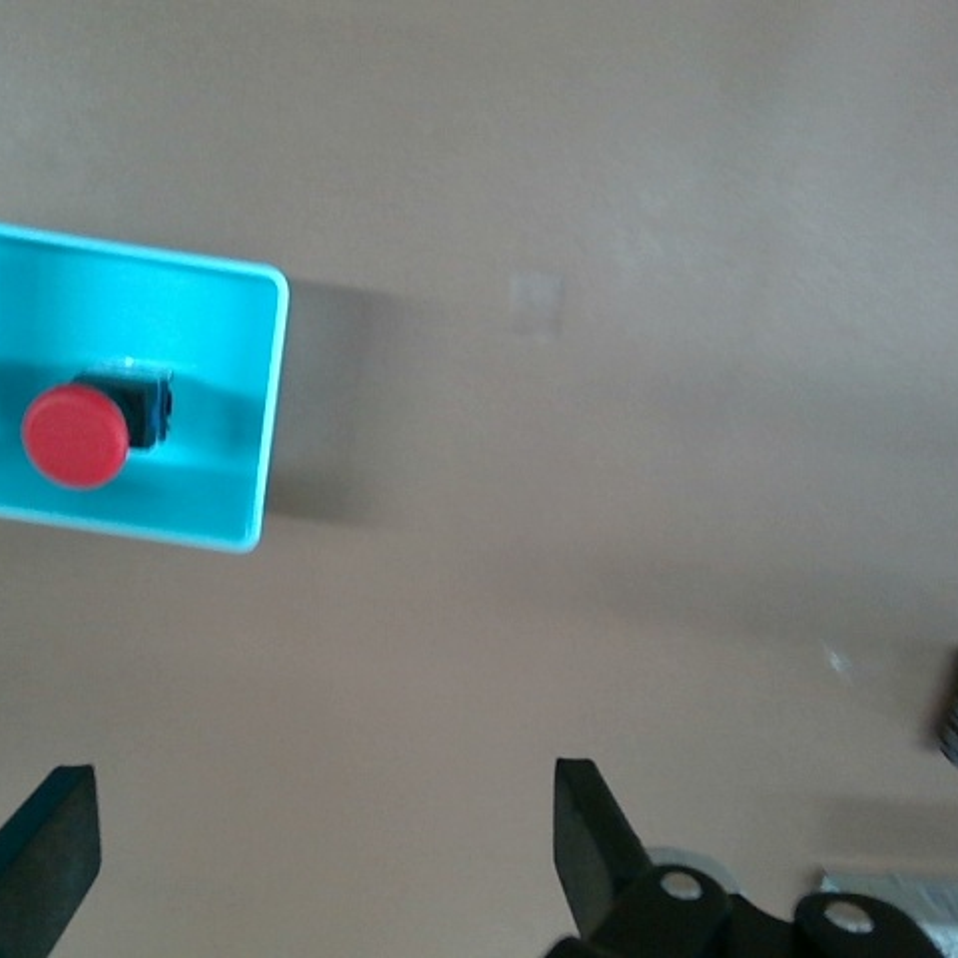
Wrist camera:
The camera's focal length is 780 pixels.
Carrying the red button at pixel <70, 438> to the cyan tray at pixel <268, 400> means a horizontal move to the right in the frame.
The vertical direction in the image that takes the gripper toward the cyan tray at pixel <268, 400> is up.
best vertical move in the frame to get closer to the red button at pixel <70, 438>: up
